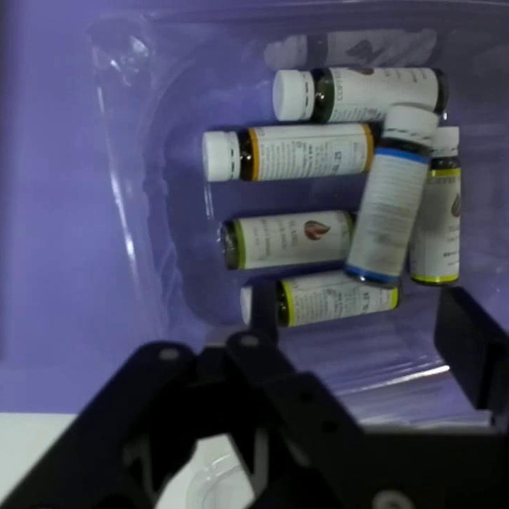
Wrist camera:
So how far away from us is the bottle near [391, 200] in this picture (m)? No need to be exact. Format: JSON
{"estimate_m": 0.22}
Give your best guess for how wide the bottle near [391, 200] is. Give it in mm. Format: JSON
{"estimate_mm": 24}
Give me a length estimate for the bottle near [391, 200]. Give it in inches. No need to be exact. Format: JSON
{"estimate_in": 3}
